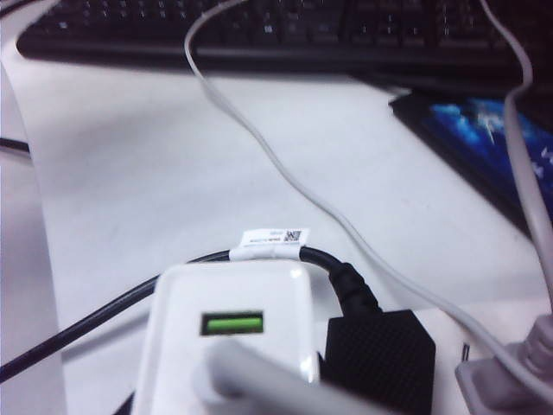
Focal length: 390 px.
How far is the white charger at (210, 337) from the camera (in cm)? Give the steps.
True size ≈ 3.3 cm
Opposite edges: (146, 339), (313, 336)
Apparent size = √((313 - 146)² + (339 - 336)²) = 167 px
Depth = focal length × true size / apparent size = 390 × 3.3 / 167 = 7.7 cm
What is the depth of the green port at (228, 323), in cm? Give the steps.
True size ≈ 1.2 cm
Opposite edges: (201, 324), (263, 322)
Apparent size = √((263 - 201)² + (324 - 322)²) = 62 px
Depth = focal length × true size / apparent size = 390 × 1.2 / 62 = 7.5 cm
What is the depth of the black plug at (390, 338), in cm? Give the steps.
True size ≈ 3.4 cm
Opposite edges: (327, 333), (434, 343)
Apparent size = √((434 - 327)² + (343 - 333)²) = 107 px
Depth = focal length × true size / apparent size = 390 × 3.4 / 107 = 12.4 cm
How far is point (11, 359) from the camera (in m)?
0.180
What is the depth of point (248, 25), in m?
0.340
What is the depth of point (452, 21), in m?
0.330
